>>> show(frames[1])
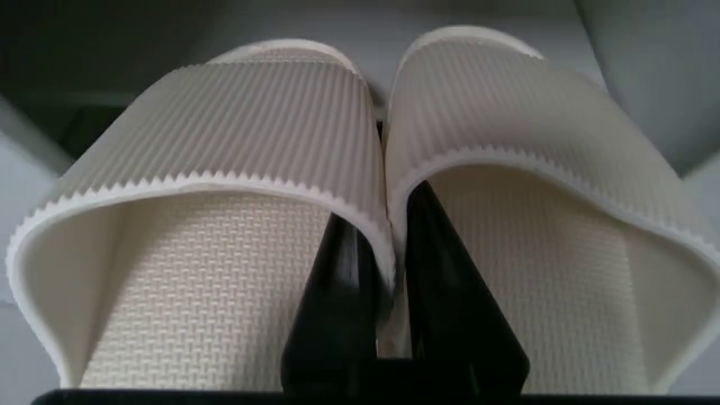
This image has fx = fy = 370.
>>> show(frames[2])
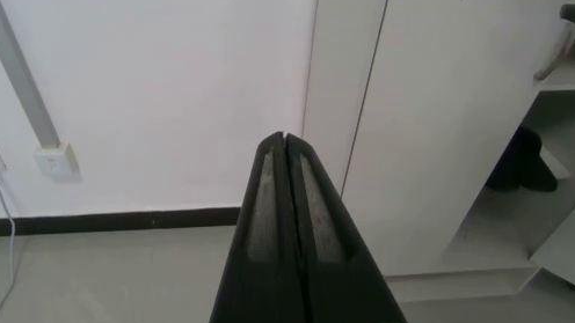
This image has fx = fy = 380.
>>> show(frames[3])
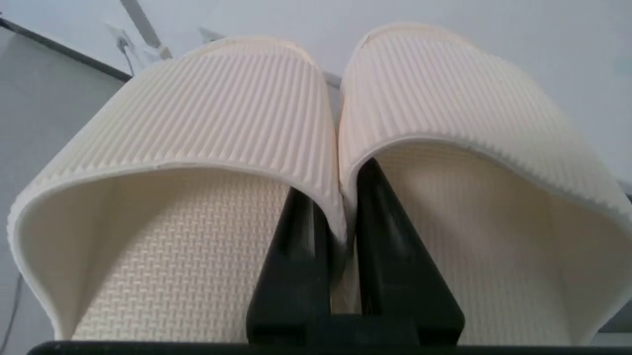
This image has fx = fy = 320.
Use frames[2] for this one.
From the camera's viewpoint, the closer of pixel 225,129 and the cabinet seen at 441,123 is the cabinet seen at 441,123.
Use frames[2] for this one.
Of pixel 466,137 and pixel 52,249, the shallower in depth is pixel 466,137.
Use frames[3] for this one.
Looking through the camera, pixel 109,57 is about 49.5 inches away.
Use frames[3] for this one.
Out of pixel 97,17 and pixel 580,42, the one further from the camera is pixel 97,17.
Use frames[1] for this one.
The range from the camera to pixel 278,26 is 9.8 inches.
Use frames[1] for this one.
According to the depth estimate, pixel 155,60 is 9.2 inches from the camera.
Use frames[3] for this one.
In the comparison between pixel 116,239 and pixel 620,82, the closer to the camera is pixel 116,239.
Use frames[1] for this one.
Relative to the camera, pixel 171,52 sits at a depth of 9.3 inches.
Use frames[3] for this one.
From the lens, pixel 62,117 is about 52.3 inches away.
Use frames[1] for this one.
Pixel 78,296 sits 4.2 inches from the camera.
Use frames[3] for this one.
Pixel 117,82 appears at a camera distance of 53.9 inches.
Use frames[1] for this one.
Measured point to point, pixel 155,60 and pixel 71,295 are 7.1 inches apart.
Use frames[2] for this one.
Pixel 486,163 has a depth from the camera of 27.5 inches.
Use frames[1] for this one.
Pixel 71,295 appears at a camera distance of 4.1 inches.
